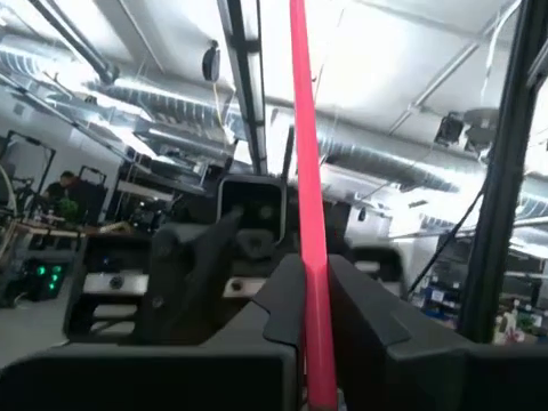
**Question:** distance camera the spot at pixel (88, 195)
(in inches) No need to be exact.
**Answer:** Estimated at 199 inches.

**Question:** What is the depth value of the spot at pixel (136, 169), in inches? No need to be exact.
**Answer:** That's 210 inches.

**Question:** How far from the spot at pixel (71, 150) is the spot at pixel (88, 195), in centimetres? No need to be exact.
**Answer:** I get 67 centimetres.

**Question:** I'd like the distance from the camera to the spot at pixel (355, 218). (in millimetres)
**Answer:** 4968 millimetres, roughly.

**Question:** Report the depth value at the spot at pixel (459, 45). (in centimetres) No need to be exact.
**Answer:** The depth is 260 centimetres.

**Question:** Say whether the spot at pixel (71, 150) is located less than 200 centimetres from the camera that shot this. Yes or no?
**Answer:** no

